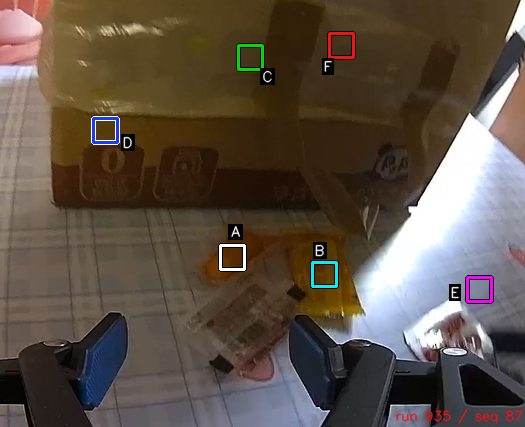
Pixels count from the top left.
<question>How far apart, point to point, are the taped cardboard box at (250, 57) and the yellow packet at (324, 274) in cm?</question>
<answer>They're about 14.0 centimetres apart.</answer>
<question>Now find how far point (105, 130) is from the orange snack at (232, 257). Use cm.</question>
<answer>Looks like 10.6 centimetres.</answer>
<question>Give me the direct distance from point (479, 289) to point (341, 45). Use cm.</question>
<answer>Approximately 23.8 centimetres.</answer>
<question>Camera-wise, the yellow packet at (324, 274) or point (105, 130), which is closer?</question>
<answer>Point (105, 130), by the look of it.</answer>
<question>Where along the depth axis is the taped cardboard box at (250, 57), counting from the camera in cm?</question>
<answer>Looks like 21.6 centimetres.</answer>
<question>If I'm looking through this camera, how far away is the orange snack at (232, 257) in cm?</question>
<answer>It's about 26.6 centimetres away.</answer>
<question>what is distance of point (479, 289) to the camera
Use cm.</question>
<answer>Its depth is about 33.9 centimetres.</answer>
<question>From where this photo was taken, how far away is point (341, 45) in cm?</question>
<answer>It's about 22.8 centimetres away.</answer>
